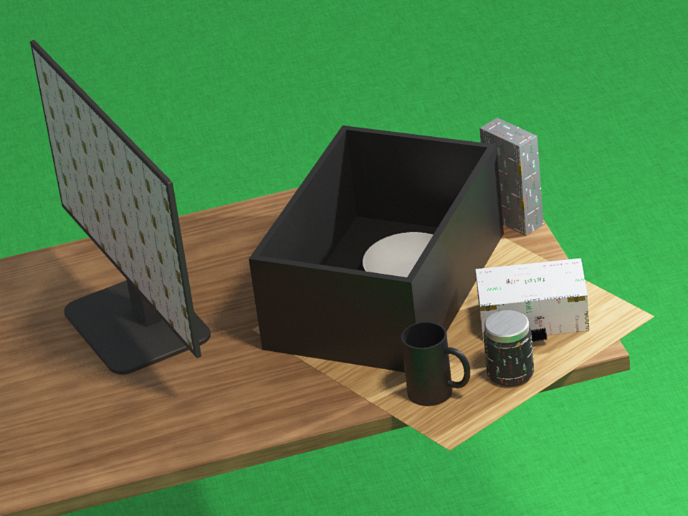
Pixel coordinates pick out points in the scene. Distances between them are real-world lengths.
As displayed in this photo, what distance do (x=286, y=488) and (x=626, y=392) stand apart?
2.213ft

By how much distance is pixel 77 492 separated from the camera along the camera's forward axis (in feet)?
12.790

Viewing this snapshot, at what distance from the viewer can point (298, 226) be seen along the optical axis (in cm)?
417.5

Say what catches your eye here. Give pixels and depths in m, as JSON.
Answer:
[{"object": "box", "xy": [517, 175], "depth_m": 4.256}, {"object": "jar", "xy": [508, 348], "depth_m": 3.950}]

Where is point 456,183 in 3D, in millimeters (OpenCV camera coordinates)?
(179, -117, 4287)

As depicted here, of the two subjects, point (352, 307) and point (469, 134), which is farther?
point (469, 134)

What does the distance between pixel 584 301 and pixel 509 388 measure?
18.3cm

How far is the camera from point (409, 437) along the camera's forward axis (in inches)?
199.50

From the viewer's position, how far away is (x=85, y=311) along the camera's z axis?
4251 millimetres

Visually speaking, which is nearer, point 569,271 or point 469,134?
point 569,271

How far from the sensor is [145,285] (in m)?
4.089

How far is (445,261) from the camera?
4075mm

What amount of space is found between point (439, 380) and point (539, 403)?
3.877ft

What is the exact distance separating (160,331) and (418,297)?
1.460 ft

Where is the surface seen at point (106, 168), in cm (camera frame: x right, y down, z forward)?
(-35.5, -13.5, 405.2)

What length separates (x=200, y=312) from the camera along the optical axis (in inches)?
166.71

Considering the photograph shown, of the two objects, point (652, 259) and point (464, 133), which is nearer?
point (652, 259)

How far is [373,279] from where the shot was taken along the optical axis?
3.970 meters
